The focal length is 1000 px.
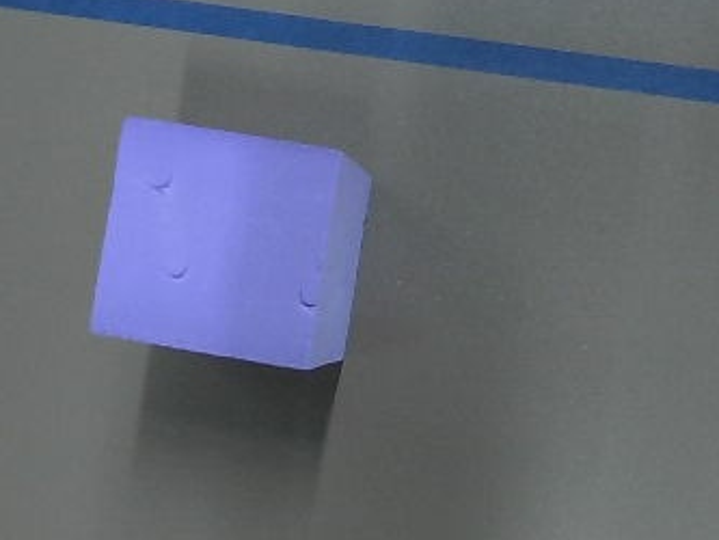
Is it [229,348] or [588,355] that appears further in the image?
[588,355]

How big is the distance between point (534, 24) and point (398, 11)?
0.146ft

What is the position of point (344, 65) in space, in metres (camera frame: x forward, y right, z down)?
(0.332, -0.005, -0.067)

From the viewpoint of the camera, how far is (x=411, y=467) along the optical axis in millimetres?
324

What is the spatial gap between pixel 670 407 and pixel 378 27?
0.156 m

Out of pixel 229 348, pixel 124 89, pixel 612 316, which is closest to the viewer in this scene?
pixel 229 348

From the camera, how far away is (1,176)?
34.8 centimetres

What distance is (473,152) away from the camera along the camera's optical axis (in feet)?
1.064

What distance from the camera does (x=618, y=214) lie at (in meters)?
0.317

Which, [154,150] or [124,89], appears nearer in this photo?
[154,150]

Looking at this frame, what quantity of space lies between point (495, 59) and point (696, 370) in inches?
4.71

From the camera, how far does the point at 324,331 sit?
0.285 m

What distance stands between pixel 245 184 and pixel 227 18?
8.9 cm

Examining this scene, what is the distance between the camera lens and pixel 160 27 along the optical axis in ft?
1.120

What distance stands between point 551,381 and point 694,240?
64 millimetres

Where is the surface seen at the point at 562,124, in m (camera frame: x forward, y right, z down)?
(0.320, 0.066, -0.047)

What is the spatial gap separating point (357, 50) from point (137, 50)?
7.4 cm

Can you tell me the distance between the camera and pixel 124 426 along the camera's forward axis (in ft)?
1.110

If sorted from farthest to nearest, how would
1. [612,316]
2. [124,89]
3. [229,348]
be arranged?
[124,89] > [612,316] > [229,348]

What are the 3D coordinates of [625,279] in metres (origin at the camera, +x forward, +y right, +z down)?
(0.316, 0.086, 0.003)

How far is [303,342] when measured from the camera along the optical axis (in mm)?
268

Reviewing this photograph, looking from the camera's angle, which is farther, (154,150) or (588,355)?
(588,355)

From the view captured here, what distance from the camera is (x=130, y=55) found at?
342 millimetres
